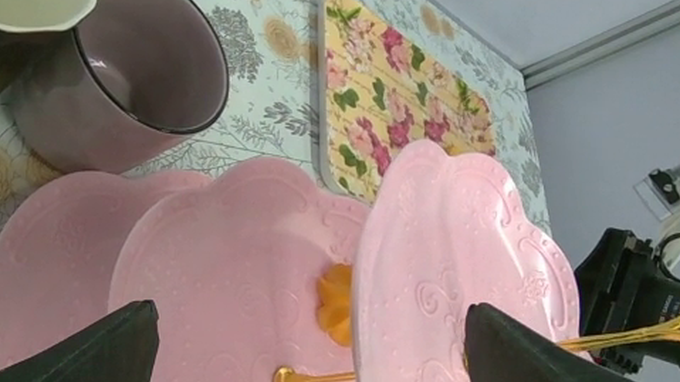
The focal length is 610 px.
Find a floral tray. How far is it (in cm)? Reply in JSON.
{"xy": [395, 100], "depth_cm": 61.6}
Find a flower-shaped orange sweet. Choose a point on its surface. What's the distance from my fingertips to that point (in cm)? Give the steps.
Where the fingertips would meet: at (311, 312), depth ≈ 14.9 cm
Flower-shaped orange sweet: at (332, 274), depth ≈ 30.4 cm
Ahead = object depth - fingertip depth = 30.4 - 14.9 = 15.5 cm
Right of the fingertips ≈ 0.8 cm
Down from the fingertips ≈ 0.1 cm
Total distance = sqrt(ahead^2 + right^2 + down^2) = sqrt(15.5^2 + 0.8^2 + 0.1^2) = 15.5 cm
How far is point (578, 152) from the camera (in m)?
0.90
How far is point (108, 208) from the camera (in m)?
0.33
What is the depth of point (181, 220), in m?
0.24
